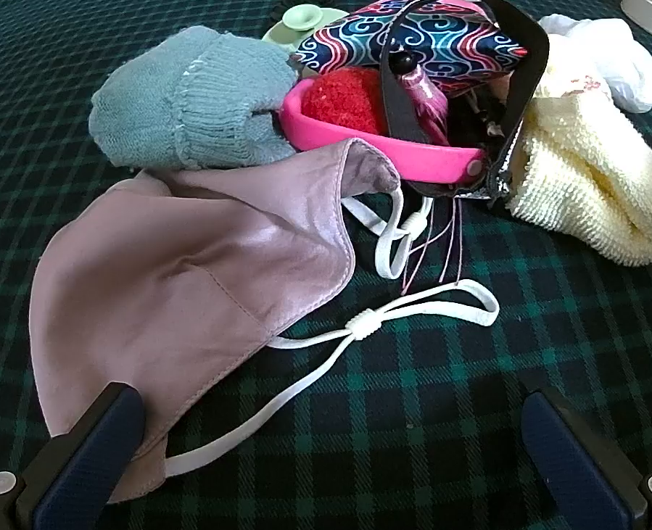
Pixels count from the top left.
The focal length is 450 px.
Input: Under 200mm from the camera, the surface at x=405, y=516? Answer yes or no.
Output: yes
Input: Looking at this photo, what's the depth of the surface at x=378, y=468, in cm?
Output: 10.4cm
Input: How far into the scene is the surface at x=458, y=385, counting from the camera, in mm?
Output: 116mm
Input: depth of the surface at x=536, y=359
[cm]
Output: 12.0cm
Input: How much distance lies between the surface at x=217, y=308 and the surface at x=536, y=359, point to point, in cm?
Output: 9.4cm
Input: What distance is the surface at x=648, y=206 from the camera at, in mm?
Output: 112mm
